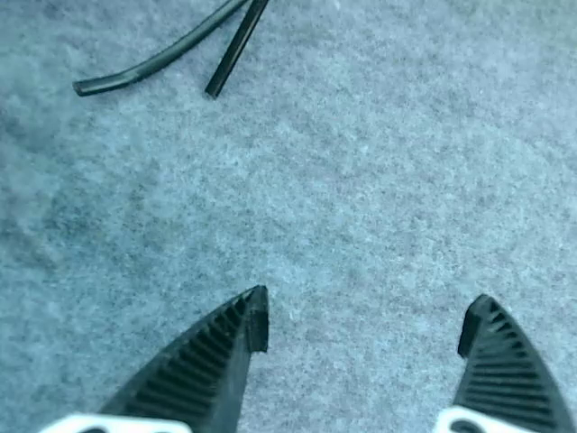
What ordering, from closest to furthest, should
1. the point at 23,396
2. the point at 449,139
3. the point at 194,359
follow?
1. the point at 194,359
2. the point at 23,396
3. the point at 449,139

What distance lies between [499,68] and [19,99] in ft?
0.694

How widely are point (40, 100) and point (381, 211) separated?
5.25 inches

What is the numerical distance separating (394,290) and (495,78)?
0.405 ft

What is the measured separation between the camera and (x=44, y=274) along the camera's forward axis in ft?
0.428

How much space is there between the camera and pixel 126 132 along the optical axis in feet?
0.487

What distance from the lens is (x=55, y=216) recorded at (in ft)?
0.444

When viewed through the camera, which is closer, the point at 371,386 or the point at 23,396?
the point at 23,396

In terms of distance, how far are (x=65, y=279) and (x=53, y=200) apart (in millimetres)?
27

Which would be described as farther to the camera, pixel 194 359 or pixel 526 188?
pixel 526 188

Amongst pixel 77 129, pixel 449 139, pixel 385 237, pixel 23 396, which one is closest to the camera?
pixel 23 396

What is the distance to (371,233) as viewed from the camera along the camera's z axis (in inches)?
6.48

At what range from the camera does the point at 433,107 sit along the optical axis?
18.9 centimetres

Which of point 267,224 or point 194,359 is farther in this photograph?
point 267,224

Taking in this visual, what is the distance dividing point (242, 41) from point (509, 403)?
14.5 cm

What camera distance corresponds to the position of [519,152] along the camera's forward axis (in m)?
0.196

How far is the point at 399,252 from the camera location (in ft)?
0.545

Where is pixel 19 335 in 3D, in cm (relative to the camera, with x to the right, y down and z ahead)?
(-8.6, 3.6, 12.5)

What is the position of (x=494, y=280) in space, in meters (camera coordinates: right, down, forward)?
(0.084, 0.027, 0.175)

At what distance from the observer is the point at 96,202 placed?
14.0cm

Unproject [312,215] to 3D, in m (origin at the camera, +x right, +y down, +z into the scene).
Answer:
(0.005, -0.001, 0.160)

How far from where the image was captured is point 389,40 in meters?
0.192

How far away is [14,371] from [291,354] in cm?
8.6
